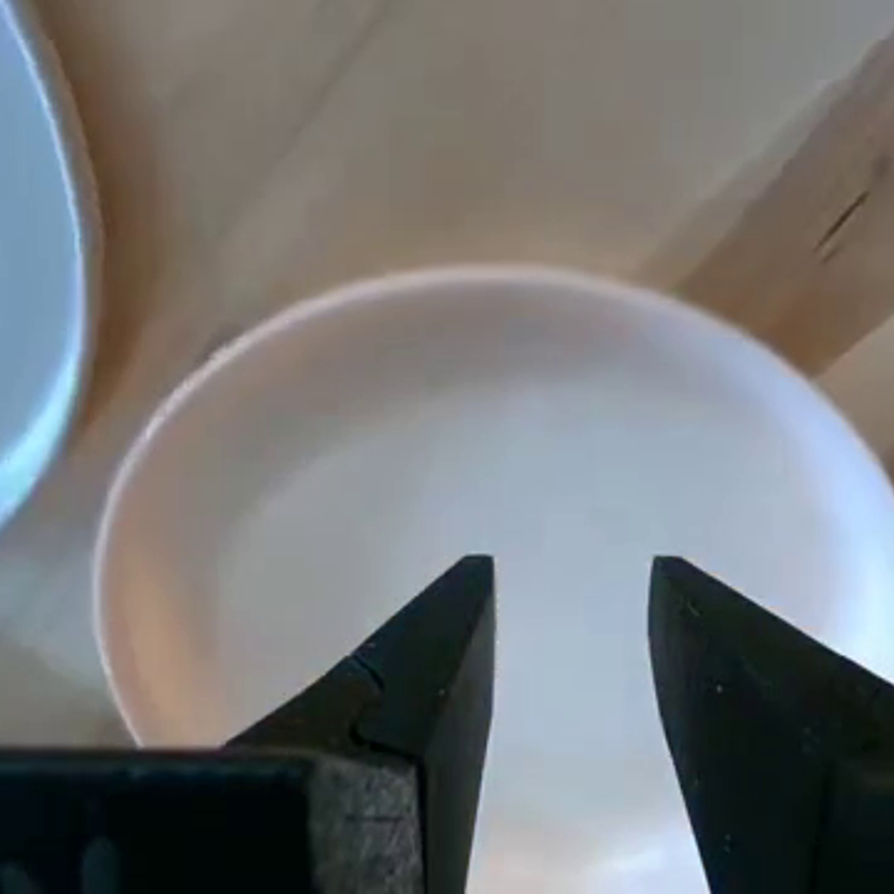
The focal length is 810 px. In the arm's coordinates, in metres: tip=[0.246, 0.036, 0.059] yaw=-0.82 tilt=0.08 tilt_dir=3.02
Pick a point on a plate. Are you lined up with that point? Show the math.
Plate: pixel (517, 413)
Spot straight below the gripper: (577, 412)
Gap right in the image ≈ -0.013 m
Gap up in the image ≈ -0.001 m
Image right, in the arm's axes = (cos(yaw), sin(yaw)) = (cos(-0.82), sin(-0.82)) = (0.682, -0.731)
Image up, in the arm's axes = (-sin(yaw), cos(yaw)) = (0.731, 0.682)
Move = gap right × image right + gap up × image up = -0.013 × (0.682, -0.731) + (-0.001) × (0.731, 0.682) = (-0.010, 0.009) m
New position = tip + move = (0.246, 0.036) + (-0.010, 0.009) = (0.236, 0.045) m
Distance to move = √((-0.010)² + 0.009²) = 0.013 m
Lined up (within 0.02 m)? 0.013 < 0.02, so yes
